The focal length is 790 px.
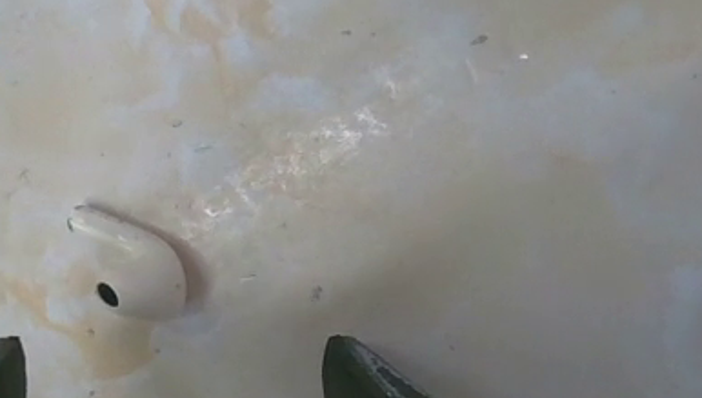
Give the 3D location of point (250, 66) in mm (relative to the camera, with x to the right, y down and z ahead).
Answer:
(-20, -26, 154)

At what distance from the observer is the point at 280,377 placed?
0.156 m

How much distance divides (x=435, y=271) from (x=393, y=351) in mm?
17

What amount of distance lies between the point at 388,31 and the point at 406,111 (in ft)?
0.048

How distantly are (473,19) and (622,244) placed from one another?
0.046 metres

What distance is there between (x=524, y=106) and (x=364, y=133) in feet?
0.091

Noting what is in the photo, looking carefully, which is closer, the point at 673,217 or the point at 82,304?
the point at 673,217

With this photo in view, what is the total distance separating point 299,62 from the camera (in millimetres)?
151

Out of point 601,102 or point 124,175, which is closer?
point 601,102

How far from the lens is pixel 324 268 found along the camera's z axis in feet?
0.501

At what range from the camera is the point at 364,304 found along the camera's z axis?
0.497 feet

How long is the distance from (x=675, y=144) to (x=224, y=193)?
0.258ft

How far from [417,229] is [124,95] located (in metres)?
0.066

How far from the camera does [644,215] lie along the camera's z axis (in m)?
0.140

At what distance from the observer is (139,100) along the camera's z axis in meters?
0.159

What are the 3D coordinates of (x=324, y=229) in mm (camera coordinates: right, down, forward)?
(-6, 6, 152)

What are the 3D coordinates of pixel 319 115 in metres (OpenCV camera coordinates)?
(-0.007, -0.016, 0.151)

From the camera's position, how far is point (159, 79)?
158mm

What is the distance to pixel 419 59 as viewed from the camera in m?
0.147

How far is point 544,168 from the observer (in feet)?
0.470
